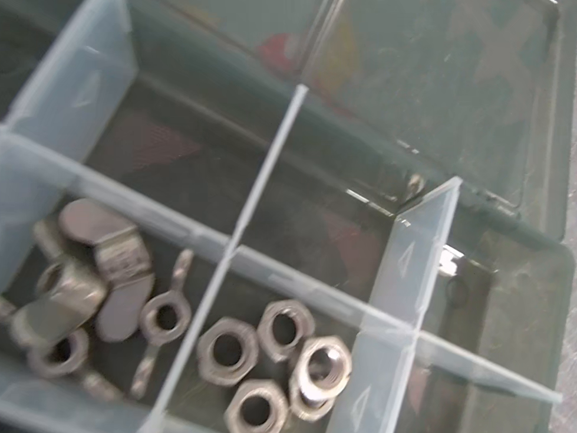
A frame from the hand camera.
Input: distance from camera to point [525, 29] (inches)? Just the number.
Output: 10.6
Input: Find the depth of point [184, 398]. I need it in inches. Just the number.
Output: 6.6
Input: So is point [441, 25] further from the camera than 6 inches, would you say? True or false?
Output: true
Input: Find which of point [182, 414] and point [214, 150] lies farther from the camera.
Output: point [214, 150]
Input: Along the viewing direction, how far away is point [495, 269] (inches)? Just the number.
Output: 8.4
